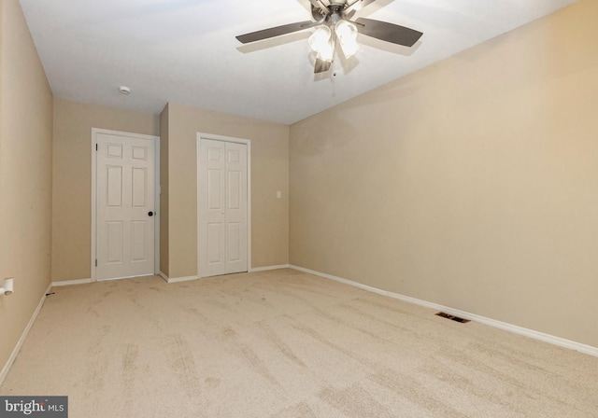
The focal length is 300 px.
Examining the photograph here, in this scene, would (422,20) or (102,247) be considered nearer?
(422,20)

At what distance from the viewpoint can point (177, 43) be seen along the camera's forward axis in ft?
8.66

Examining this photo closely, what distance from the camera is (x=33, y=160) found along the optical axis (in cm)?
263

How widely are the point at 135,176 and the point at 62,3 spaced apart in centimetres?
257

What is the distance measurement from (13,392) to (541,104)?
12.8ft

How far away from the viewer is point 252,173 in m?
4.85

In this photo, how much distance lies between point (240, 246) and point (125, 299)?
1.79m

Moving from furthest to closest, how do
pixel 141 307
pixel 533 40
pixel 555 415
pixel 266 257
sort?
pixel 266 257
pixel 141 307
pixel 533 40
pixel 555 415

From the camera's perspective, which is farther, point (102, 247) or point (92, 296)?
point (102, 247)

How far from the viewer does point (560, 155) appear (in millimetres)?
2213

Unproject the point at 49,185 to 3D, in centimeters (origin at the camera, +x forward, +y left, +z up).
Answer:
(367, 306, 29)

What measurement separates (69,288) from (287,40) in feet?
12.7

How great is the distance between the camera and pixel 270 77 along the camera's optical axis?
10.9 ft

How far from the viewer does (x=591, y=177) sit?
2.08 meters

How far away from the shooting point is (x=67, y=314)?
281 cm

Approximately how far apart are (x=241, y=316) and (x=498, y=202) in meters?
2.48

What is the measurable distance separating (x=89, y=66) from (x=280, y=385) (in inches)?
136

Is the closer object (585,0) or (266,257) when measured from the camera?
(585,0)

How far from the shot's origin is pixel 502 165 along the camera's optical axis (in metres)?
2.52

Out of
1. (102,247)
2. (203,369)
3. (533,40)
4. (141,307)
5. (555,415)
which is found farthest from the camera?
(102,247)

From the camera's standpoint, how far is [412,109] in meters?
3.20

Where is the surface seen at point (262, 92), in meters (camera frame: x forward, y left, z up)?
(3.75, 0.46, 1.46)

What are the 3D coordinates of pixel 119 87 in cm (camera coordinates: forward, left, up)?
(353, 212, 144)
